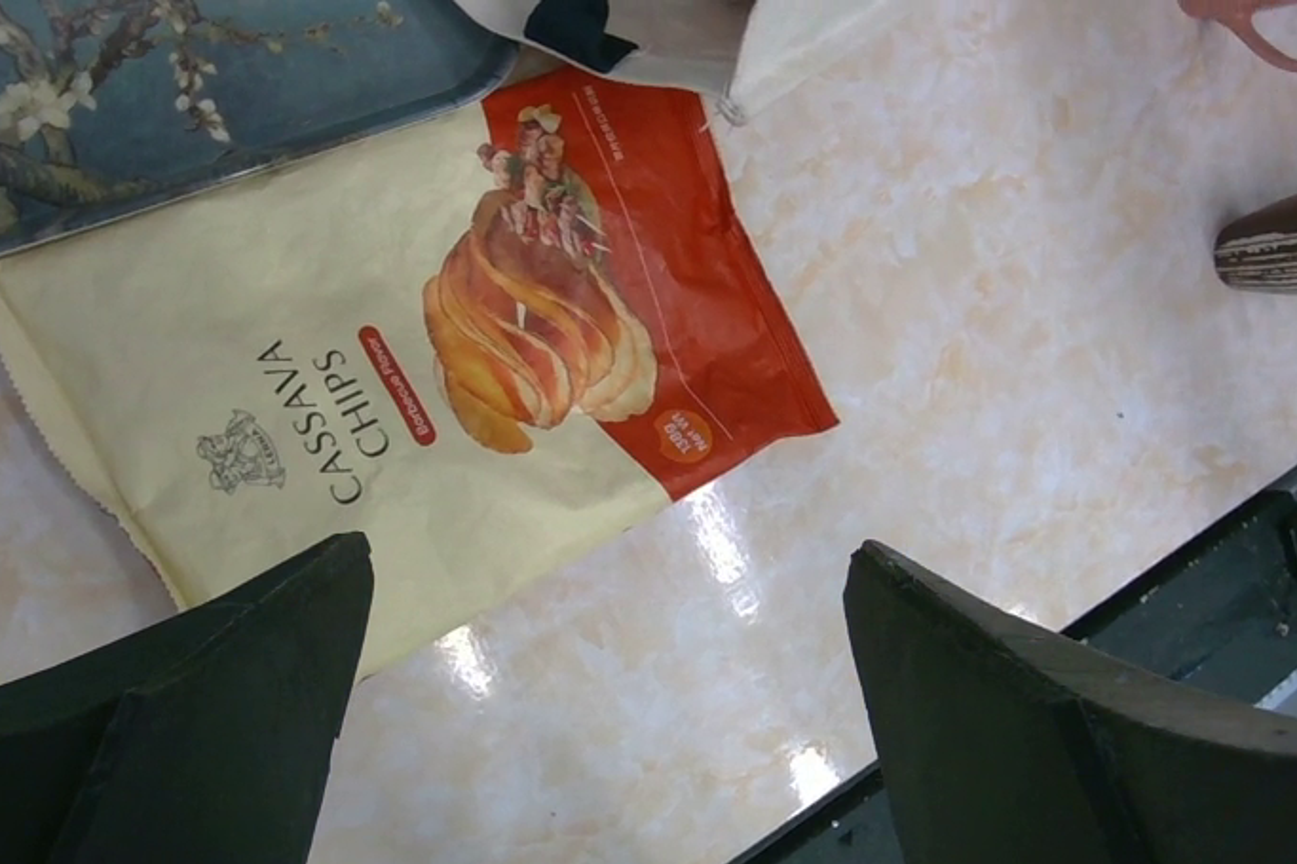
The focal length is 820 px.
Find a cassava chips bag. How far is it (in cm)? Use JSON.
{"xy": [437, 342], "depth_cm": 32.4}
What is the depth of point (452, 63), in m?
0.334
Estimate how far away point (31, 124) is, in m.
0.284
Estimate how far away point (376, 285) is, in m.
0.316
